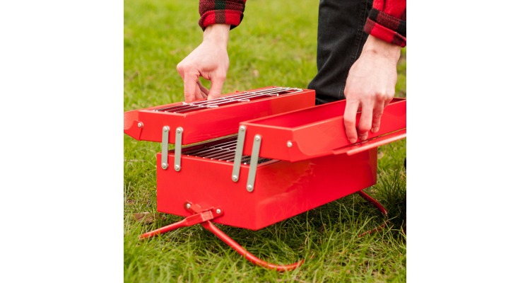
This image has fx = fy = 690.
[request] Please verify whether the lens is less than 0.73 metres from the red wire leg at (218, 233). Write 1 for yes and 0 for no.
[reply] 0
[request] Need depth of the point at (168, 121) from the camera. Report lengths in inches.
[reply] Somewhere near 38.0 inches.
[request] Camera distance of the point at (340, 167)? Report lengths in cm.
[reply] Its depth is about 103.7 centimetres.
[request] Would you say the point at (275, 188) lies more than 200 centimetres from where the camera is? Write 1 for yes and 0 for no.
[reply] 0
